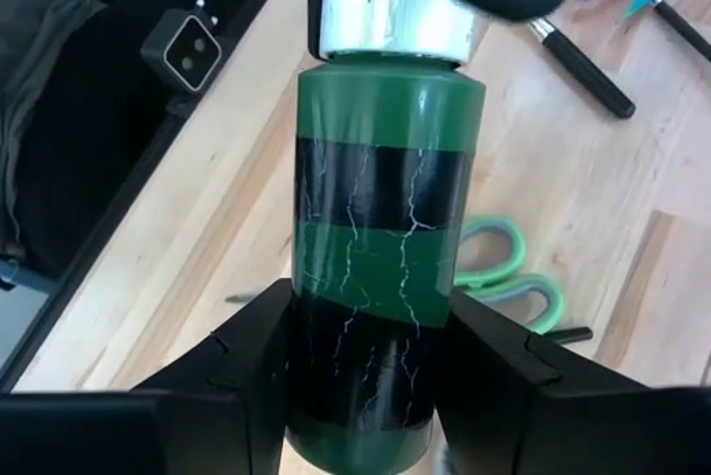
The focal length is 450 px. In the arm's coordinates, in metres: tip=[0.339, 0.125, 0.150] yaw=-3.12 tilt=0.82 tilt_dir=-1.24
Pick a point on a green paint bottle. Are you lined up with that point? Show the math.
Green paint bottle: at (390, 107)
Spot straight below the gripper: (367, 301)
Error right in the picture ≈ 0.016 m
Error up in the picture ≈ 0.019 m
Picture right, in the arm's axes = (cos(yaw), sin(yaw)) = (cos(-3.12), sin(-3.12)) = (-1.000, -0.022)
Picture up, in the arm's axes = (-sin(yaw), cos(yaw)) = (0.022, -1.000)
Move = error right · picture right + error up · picture up = 0.016 · (-1.000, -0.022) + 0.019 · (0.022, -1.000) = (-0.016, -0.019) m
Target = tip + move = (0.339, 0.125) + (-0.016, -0.019) = (0.323, 0.106) m
Distance to move = √((-0.016)² + (-0.019)²) = 0.025 m
Lined up (within 0.02 m)? 0.025 ≥ 0.02, so no
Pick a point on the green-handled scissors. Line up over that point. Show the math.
Green-handled scissors: at (494, 284)
Spot straight below the gripper: (367, 301)
Error right in the picture ≈ 0.038 m
Error up in the picture ≈ 0.041 m
Picture right, in the arm's axes = (cos(yaw), sin(yaw)) = (cos(-3.12), sin(-3.12)) = (-1.000, -0.022)
Picture up, in the arm's axes = (-sin(yaw), cos(yaw)) = (0.022, -1.000)
Move = error right · picture right + error up · picture up = 0.038 · (-1.000, -0.022) + 0.041 · (0.022, -1.000) = (-0.037, -0.042) m
Target = tip + move = (0.339, 0.125) + (-0.037, -0.042) = (0.302, 0.083) m
Distance to move = √((-0.037)² + (-0.042)²) = 0.056 m
Already lined up (within 0.02 m)? 0.056 ≥ 0.02, so no
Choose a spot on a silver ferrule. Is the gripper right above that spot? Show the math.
Silver ferrule: at (405, 18)
Spot straight below the gripper: (367, 301)
Error right in the picture ≈ 0.020 m
Error up in the picture ≈ 0.033 m
Picture right, in the arm's axes = (cos(yaw), sin(yaw)) = (cos(-3.12), sin(-3.12)) = (-1.000, -0.022)
Picture up, in the arm's axes = (-sin(yaw), cos(yaw)) = (0.022, -1.000)
Move = error right · picture right + error up · picture up = 0.020 · (-1.000, -0.022) + 0.033 · (0.022, -1.000) = (-0.019, -0.033) m
Target = tip + move = (0.339, 0.125) + (-0.019, -0.033) = (0.320, 0.092) m
Distance to move = √((-0.019)² + (-0.033)²) = 0.038 m
Lined up (within 0.02 m)? 0.038 ≥ 0.02, so no
